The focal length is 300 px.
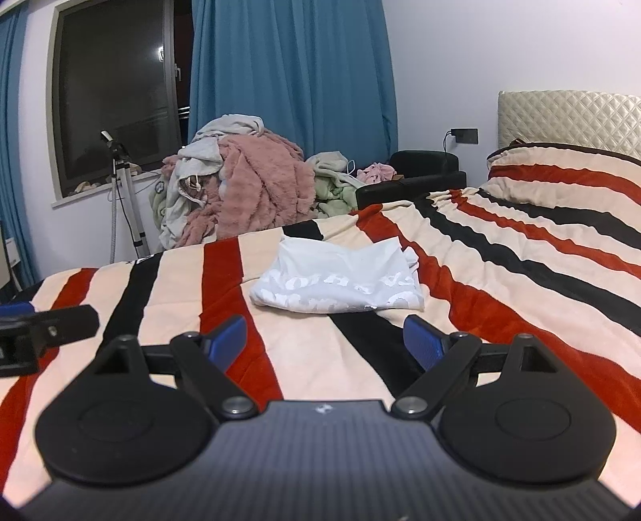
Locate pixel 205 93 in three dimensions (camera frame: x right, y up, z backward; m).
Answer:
(-0.695, 0.898, -1.461)

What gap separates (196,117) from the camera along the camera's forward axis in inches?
57.94

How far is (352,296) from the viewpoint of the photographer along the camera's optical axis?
1.408ft

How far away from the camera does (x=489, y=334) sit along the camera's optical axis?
0.348 meters

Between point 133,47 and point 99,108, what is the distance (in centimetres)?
45.9

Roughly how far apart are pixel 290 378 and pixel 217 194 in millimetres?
1098

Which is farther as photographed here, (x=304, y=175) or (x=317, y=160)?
(x=317, y=160)

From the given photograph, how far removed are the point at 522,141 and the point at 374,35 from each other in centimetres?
138.8

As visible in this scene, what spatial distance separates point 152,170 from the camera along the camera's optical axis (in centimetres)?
151.6

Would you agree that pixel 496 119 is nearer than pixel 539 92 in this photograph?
No

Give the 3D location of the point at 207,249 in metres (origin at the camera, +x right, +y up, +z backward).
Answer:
(-0.288, -0.005, -0.687)

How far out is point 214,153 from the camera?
3.952 ft

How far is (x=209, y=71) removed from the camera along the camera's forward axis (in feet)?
4.697

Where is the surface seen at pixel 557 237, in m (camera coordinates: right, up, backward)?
(0.578, 0.026, -0.577)

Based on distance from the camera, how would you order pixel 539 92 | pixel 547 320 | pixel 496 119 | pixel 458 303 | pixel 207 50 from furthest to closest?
pixel 207 50 → pixel 496 119 → pixel 539 92 → pixel 458 303 → pixel 547 320

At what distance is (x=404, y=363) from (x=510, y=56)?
1.477 metres

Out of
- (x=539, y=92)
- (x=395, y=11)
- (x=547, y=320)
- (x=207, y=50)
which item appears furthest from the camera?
(x=395, y=11)

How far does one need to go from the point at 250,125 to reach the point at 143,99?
2.866 feet

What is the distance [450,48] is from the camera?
1.315 metres

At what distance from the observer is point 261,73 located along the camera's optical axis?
1.566m

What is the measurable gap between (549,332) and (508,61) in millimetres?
1362

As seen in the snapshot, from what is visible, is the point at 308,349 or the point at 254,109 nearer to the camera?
the point at 308,349

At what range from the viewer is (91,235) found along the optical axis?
1.416 meters
